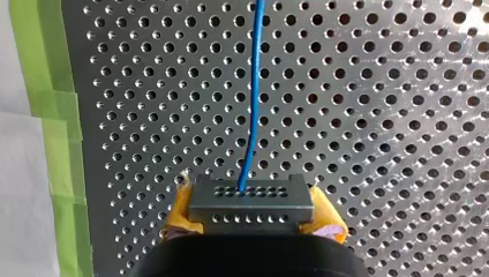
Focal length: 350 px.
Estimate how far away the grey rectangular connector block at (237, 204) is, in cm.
11.5
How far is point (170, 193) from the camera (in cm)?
33.4
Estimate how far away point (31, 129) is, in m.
0.34
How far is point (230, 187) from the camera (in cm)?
12.3
